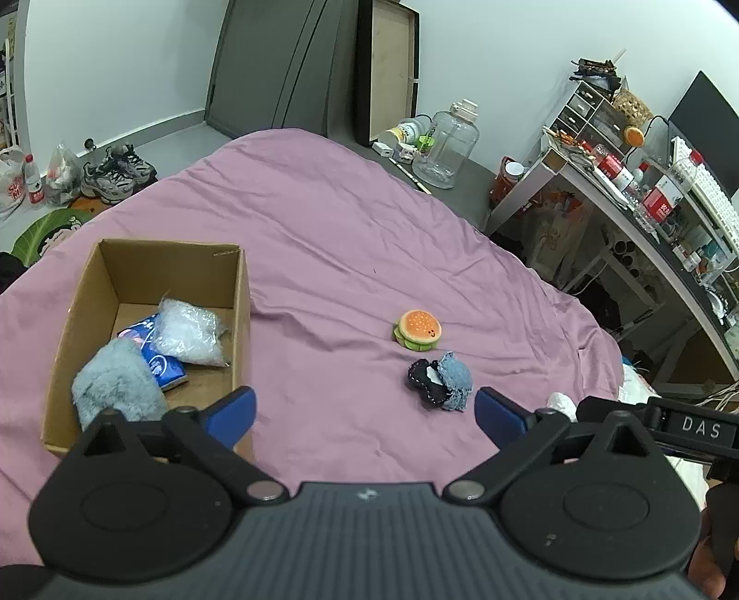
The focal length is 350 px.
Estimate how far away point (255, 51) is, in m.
1.074
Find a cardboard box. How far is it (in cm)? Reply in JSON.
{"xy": [127, 276], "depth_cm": 28.4}
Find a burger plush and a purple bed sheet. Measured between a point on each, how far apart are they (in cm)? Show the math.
Burger plush: pixel (416, 330), depth ≈ 38.9 cm
Purple bed sheet: pixel (345, 246), depth ≈ 47.8 cm
Difference in the image plane ≈ 14.1 cm
Depth difference = 47.8 - 38.9 = 8.9 cm
Total distance = √(difference in the image plane² + depth difference²) = √(14.1² + 8.9²) = 16.7 cm
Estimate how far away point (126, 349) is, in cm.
22.2
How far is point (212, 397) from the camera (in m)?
0.290
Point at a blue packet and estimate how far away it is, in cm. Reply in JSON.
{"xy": [167, 371], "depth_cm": 26.9}
